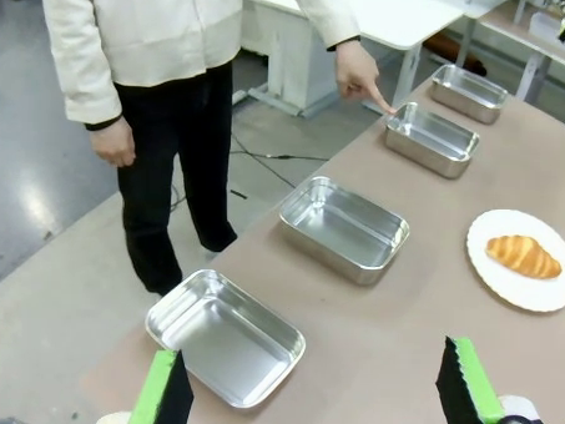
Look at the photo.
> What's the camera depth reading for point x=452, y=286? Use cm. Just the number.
67.1
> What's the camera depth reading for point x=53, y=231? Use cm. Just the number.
182.7
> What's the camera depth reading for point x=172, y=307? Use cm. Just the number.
56.0
